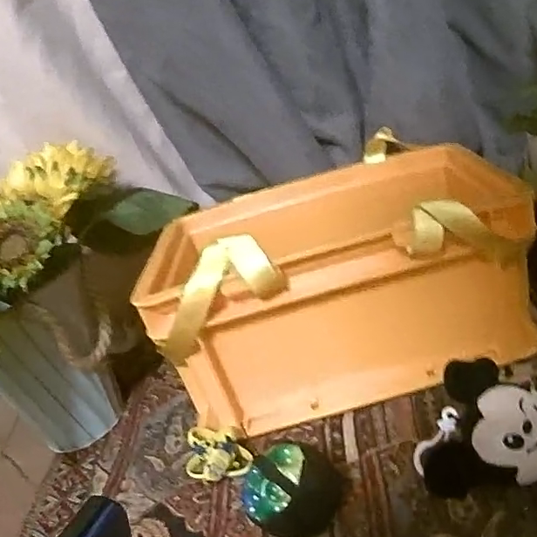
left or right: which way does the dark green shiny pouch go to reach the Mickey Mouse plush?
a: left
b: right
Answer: b: right
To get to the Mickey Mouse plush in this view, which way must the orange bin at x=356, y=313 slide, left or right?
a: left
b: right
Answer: b: right
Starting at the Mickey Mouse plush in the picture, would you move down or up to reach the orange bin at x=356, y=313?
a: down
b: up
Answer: b: up
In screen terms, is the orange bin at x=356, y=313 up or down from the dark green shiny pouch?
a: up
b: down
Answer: a: up
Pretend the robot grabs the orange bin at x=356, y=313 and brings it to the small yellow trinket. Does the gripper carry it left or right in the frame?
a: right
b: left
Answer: b: left
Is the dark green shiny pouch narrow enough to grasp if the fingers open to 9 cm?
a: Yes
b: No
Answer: a: Yes
